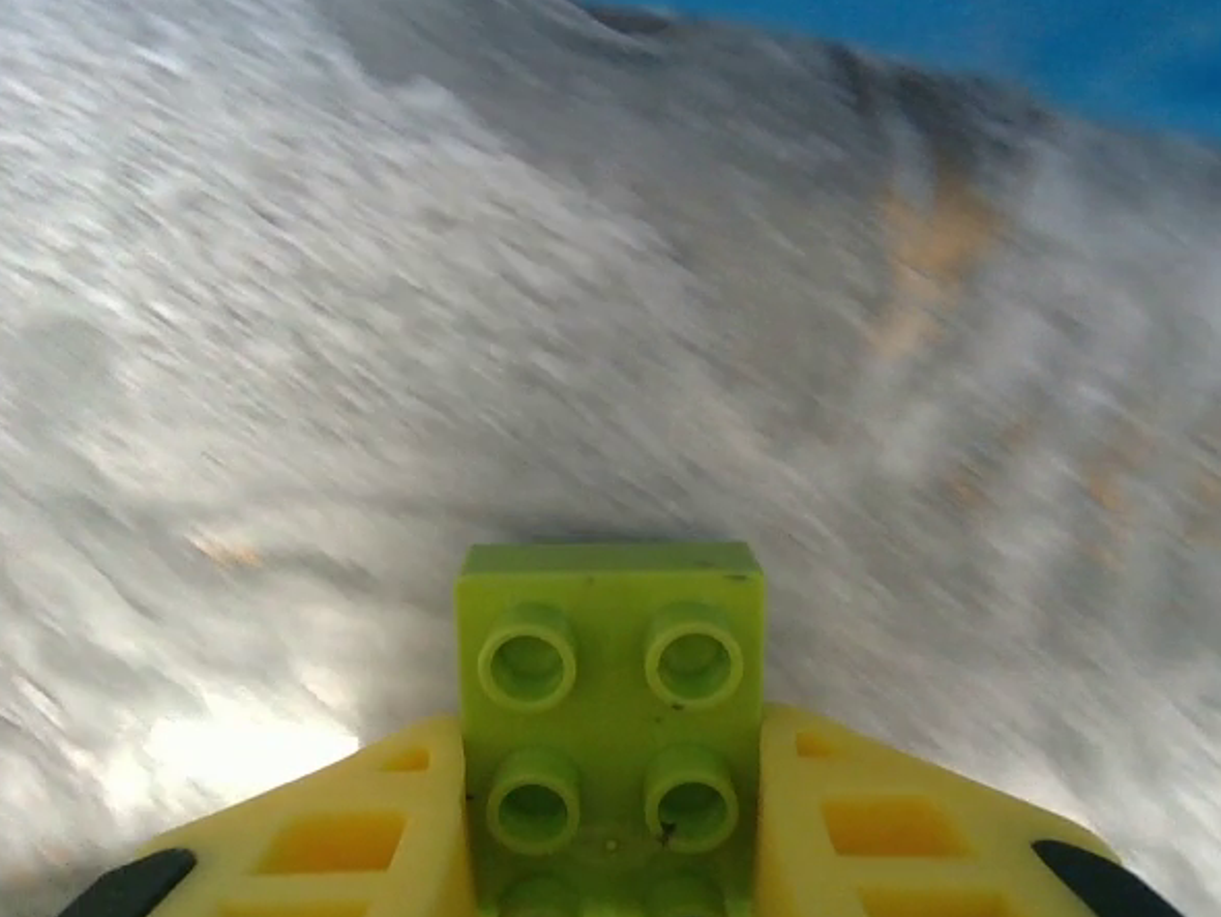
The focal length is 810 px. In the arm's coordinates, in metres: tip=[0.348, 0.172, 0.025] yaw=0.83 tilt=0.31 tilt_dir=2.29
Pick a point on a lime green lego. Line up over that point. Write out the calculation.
Lime green lego: at (609, 702)
Spot straight below the gripper: (610, 758)
Error right in the image ≈ -0.001 m
Error up in the image ≈ 0.013 m
Image right, in the arm's axes = (cos(yaw), sin(yaw)) = (cos(0.83), sin(0.83)) = (0.675, 0.738)
Image up, in the arm's axes = (-sin(yaw), cos(yaw)) = (-0.738, 0.675)
Move = error right × image right + error up × image up = -0.001 × (0.675, 0.738) + 0.013 × (-0.738, 0.675) = (-0.010, 0.008) m
New position = tip + move = (0.348, 0.172) + (-0.010, 0.008) = (0.338, 0.180) m
Length of the move = √((-0.010)² + 0.008²) = 0.013 m
Lined up already (within 0.02 m)? 0.013 < 0.02, so yes
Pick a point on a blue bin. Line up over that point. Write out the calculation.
Blue bin: at (1056, 15)
Spot straight below the gripper: (610, 758)
Error right in the image ≈ 0.050 m
Error up in the image ≈ 0.082 m
Image right, in the arm's axes = (cos(yaw), sin(yaw)) = (cos(0.83), sin(0.83)) = (0.675, 0.738)
Image up, in the arm's axes = (-sin(yaw), cos(yaw)) = (-0.738, 0.675)
Move = error right × image right + error up × image up = 0.050 × (0.675, 0.738) + 0.082 × (-0.738, 0.675) = (-0.027, 0.092) m
New position = tip + move = (0.348, 0.172) + (-0.027, 0.092) = (0.321, 0.264) m
Length of the move = √((-0.027)² + 0.092²) = 0.096 m
Lined up already (within 0.02 m)? 0.096 ≥ 0.02, so no
